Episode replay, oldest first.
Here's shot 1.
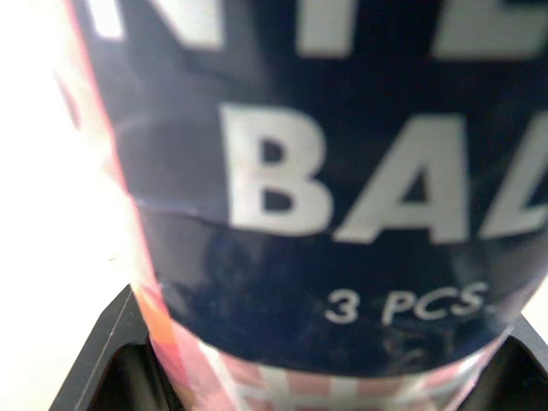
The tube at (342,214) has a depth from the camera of 0.040 m.
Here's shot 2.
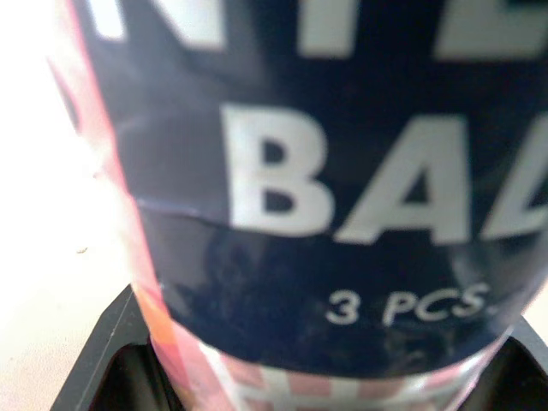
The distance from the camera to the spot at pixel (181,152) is 0.041 m.
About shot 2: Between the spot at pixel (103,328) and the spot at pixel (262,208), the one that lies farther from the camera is the spot at pixel (103,328).
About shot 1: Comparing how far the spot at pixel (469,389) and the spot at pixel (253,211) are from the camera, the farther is the spot at pixel (469,389).
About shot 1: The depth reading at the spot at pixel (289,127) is 0.036 m.
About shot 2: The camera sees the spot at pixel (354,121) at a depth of 0.036 m.
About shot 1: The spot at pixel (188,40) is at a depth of 0.034 m.
